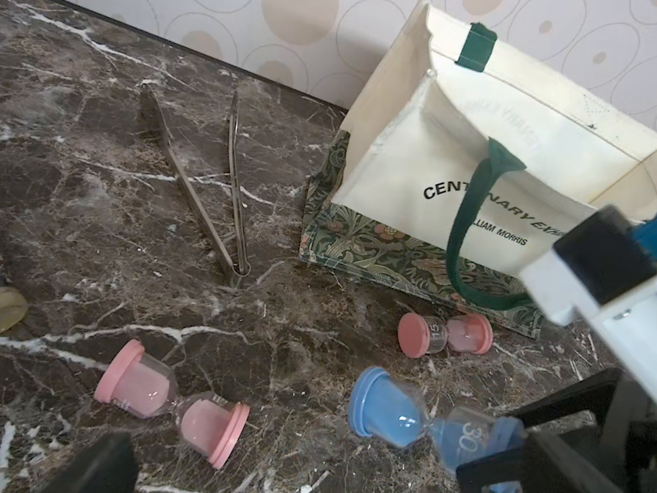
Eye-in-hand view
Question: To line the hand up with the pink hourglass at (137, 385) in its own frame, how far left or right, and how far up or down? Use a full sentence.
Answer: To center the pink hourglass at (137, 385) on the tool axis, the gripper moves 13.4 centimetres left and 13.5 centimetres down.

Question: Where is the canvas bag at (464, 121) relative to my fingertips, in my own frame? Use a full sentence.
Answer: In gripper coordinates, the offset from the fingertips to the canvas bag is 9.8 centimetres right, 2.2 centimetres up and 22.3 centimetres forward.

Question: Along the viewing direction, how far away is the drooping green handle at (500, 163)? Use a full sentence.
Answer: The camera is separated from the drooping green handle at (500, 163) by 28.8 centimetres.

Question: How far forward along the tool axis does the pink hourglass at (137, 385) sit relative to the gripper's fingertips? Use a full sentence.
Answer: In the pointing direction, the distance still to close between the jaws and the pink hourglass at (137, 385) is 14.6 centimetres.

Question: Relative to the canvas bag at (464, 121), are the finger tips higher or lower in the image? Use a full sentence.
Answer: The finger tips are lower in the image.

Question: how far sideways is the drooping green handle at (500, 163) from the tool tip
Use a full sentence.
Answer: The lateral move that lines the hand up with the drooping green handle at (500, 163) is 12.5 centimetres right.

